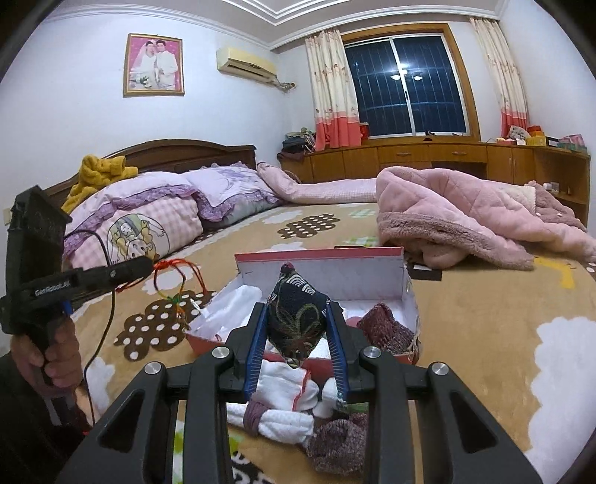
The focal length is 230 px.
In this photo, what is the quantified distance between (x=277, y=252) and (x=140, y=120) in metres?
1.666

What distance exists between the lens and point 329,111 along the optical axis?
2.299 meters

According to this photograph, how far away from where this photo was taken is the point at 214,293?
47.8 centimetres

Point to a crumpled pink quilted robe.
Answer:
(458, 220)

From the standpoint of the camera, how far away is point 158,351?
0.985 ft

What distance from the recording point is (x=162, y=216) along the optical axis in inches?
30.55

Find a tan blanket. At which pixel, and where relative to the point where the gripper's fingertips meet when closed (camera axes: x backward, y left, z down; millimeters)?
[484,317], offset (-98, -254, 55)

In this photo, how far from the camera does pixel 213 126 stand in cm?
176.7

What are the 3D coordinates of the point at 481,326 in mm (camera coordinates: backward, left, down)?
(-216, -239, 99)

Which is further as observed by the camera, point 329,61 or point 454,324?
point 329,61

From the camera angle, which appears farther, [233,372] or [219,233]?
[219,233]

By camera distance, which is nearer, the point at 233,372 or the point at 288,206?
the point at 233,372

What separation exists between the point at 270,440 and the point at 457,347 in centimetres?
22.7

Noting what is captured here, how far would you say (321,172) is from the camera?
2.447m

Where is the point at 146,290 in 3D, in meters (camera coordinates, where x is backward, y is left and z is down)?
(-0.544, 0.432, 0.115)

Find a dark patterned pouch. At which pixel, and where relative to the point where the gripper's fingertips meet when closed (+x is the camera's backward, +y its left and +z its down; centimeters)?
[296, 317], offset (2.1, 0.2, -0.4)

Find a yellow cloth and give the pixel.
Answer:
[101,171]

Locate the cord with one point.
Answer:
[175,279]

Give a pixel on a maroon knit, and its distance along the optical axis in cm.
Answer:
(339, 443), 11.8 cm

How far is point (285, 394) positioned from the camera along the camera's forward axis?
0.629ft

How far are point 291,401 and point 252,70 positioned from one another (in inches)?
109.30

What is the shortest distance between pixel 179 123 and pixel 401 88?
2491mm

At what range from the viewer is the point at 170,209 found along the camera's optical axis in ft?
2.667
